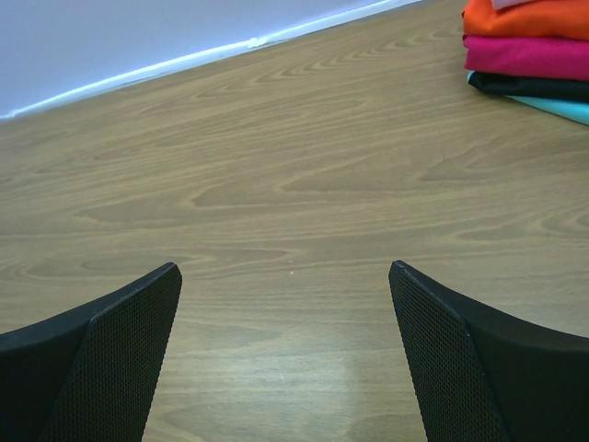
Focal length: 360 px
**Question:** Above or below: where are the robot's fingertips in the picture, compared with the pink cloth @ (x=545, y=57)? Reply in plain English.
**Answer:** The robot's fingertips appear below the pink cloth @ (x=545, y=57) in the picture.

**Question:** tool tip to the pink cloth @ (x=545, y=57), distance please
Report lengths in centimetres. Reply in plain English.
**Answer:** 27 cm from the fingertips.

